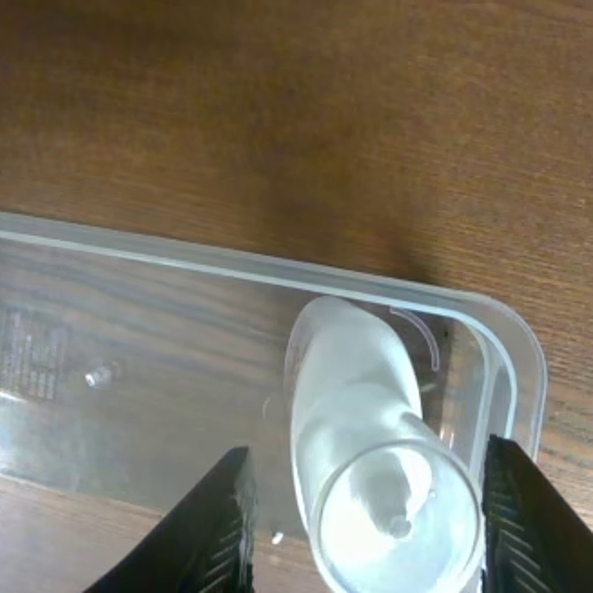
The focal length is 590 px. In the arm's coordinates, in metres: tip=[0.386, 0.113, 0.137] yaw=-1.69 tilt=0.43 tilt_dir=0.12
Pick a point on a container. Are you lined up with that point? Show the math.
Container: at (29, 363)
Spot straight below the gripper: (385, 346)
Offset right in the picture ≈ -0.159 m
Offset up in the picture ≈ -0.013 m
Picture right, in the arm's axes = (cos(yaw), sin(yaw)) = (cos(-1.69), sin(-1.69)) = (-0.119, -0.993)
Picture up, in the arm's axes = (-sin(yaw), cos(yaw)) = (0.993, -0.119)
Move = offset right × picture right + offset up × picture up = -0.159 × (-0.119, -0.993) + (-0.013) × (0.993, -0.119) = (0.006, 0.159) m
New position = tip + move = (0.386, 0.113) + (0.006, 0.159) = (0.392, 0.272) m
Distance to move = √(0.006² + 0.159²) = 0.159 m
Lined up (within 0.02 m)? 0.159 ≥ 0.02, so no
